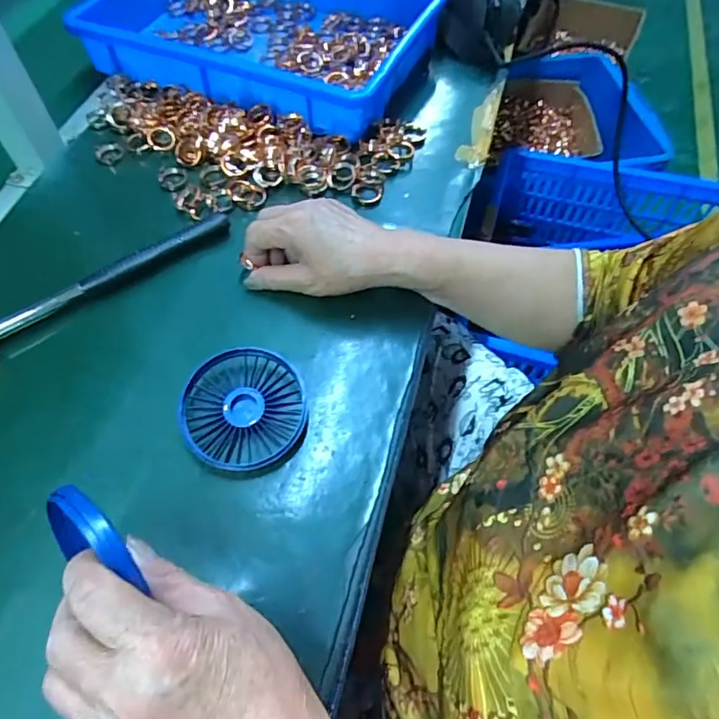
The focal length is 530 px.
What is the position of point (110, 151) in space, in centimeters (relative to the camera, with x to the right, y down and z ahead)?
(-24.4, -20.4, 49.1)

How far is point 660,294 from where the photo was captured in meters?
0.266

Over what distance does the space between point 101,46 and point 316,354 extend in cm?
40.5

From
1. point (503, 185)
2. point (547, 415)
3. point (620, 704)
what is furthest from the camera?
point (503, 185)

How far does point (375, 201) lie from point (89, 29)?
13.15 inches

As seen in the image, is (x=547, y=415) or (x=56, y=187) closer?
(x=547, y=415)

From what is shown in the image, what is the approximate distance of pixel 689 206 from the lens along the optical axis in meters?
1.043

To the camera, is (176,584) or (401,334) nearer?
(176,584)

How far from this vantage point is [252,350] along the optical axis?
0.384 meters

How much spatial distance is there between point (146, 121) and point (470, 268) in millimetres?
357

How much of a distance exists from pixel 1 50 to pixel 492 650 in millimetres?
533

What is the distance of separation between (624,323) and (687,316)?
0.034 metres

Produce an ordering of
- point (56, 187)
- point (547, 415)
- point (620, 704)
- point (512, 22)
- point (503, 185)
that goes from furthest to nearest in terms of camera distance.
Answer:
point (503, 185)
point (512, 22)
point (56, 187)
point (547, 415)
point (620, 704)

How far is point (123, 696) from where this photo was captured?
207 millimetres

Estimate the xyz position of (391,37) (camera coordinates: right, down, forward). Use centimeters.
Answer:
(3.7, -38.3, 61.3)

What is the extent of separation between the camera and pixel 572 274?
415 mm

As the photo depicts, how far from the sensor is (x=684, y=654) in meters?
0.174

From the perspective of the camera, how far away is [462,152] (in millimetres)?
528

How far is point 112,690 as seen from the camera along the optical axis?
0.687 ft

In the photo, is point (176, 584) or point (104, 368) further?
point (104, 368)

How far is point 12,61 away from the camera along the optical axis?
1.333 feet

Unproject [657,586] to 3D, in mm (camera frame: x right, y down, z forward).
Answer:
(99, 75, 189)

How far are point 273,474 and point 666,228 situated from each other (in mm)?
1042
